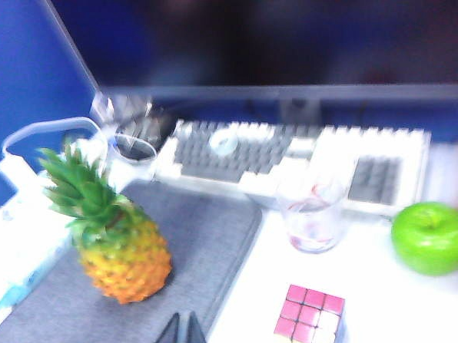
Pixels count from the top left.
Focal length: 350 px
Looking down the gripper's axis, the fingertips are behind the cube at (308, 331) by 15 centimetres.
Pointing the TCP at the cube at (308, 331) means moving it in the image down.
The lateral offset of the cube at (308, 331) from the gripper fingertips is 9 centimetres right.
